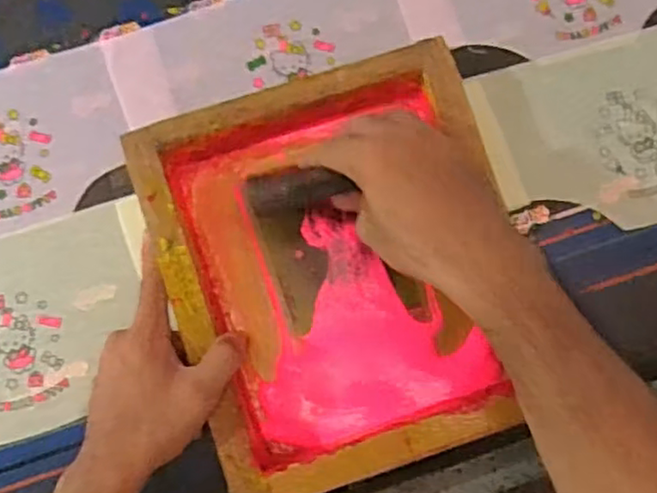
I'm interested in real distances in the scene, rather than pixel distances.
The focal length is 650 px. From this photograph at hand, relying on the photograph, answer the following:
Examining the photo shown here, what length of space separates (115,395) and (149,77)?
26.1 cm

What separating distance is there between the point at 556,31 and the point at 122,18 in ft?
1.185

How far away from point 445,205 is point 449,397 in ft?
0.653

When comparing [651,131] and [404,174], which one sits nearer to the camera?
[404,174]

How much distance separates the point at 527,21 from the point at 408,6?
10.0 centimetres

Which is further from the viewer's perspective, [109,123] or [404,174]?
[109,123]

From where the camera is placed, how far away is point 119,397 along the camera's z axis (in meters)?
0.433

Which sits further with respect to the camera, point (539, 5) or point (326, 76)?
point (539, 5)

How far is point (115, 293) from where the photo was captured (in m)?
0.511

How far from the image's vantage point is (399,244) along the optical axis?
1.221ft

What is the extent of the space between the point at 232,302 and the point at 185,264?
0.184ft

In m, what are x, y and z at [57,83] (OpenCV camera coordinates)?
(-0.222, -0.133, 0.540)

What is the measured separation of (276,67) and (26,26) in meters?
0.213

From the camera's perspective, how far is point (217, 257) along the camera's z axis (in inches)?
20.12

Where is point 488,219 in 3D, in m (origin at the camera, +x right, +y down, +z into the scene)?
(0.089, -0.015, 0.364)

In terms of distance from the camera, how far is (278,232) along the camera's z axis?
0.515m

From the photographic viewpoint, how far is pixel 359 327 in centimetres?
51.1

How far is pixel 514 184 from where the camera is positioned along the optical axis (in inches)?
20.55

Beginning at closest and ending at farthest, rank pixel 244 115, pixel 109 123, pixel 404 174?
pixel 404 174 → pixel 244 115 → pixel 109 123

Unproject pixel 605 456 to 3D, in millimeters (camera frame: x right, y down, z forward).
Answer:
(146, 111, 341)

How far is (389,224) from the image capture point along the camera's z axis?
37.4cm

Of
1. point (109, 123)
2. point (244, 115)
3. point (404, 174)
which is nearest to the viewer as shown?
point (404, 174)

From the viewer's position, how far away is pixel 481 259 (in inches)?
14.09
